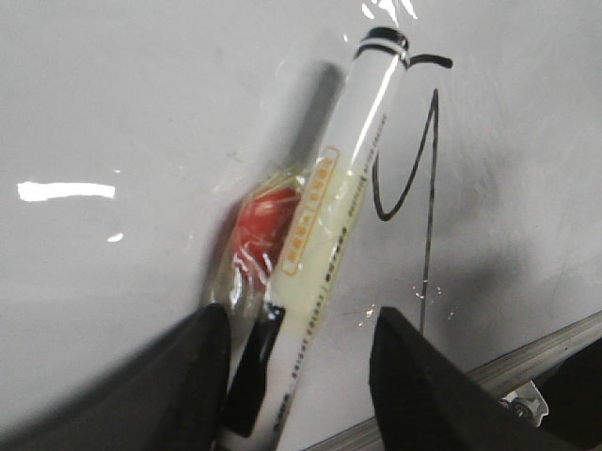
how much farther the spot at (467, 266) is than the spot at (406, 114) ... 0.045 m
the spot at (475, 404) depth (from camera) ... 0.075 m
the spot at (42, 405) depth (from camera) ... 0.107 m
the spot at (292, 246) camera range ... 0.116 m
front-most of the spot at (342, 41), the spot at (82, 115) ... the spot at (82, 115)
